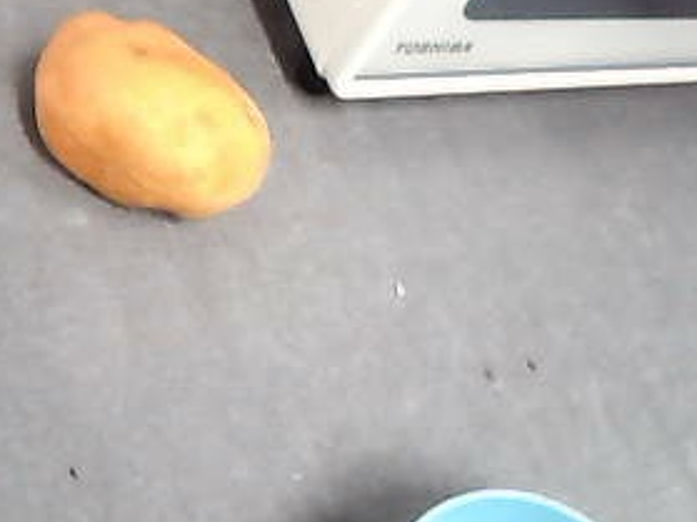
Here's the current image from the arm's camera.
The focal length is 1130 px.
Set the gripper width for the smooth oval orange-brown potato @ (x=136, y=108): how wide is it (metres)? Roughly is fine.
0.06

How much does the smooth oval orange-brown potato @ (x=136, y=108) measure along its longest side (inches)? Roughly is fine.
4

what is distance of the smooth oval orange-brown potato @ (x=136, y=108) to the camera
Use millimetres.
409

